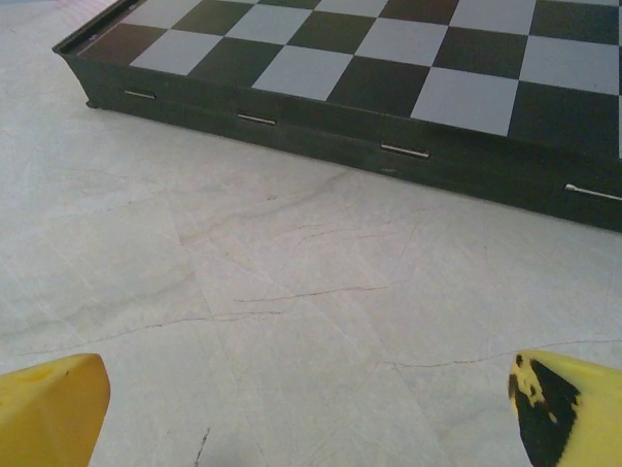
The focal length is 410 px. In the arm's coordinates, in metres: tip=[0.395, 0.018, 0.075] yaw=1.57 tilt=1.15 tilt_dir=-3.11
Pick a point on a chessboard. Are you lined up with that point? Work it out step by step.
Chessboard: pixel (388, 65)
Spot straight below the gripper: (321, 436)
Offset right in the image ≈ 0.041 m
Offset up in the image ≈ 0.156 m
Image right, in the arm's axes = (cos(yaw), sin(yaw)) = (cos(1.57), sin(1.57)) = (0.001, 1.000)
Image up, in the arm's axes = (-sin(yaw), cos(yaw)) = (-1.000, 0.001)
Move = offset right × image right + offset up × image up = 0.041 × (0.001, 1.000) + 0.156 × (-1.000, 0.001) = (-0.156, 0.041) m
Goal = tip + move = (0.395, 0.018) + (-0.156, 0.041) = (0.239, 0.059) m
Distance to move = √((-0.156)² + 0.041²) = 0.161 m
Lined up (within 0.02 m)? 0.161 ≥ 0.02, so no
